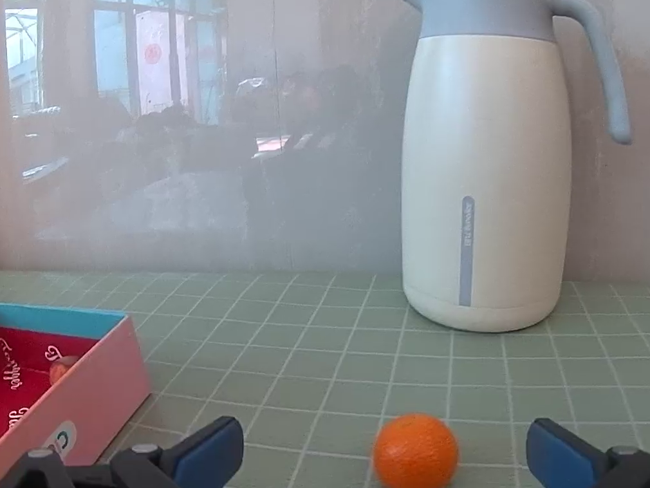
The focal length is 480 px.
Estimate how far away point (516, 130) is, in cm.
28.7
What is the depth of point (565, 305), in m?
0.382
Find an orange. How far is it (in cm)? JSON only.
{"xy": [414, 449], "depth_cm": 20.4}
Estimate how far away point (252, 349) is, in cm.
33.7
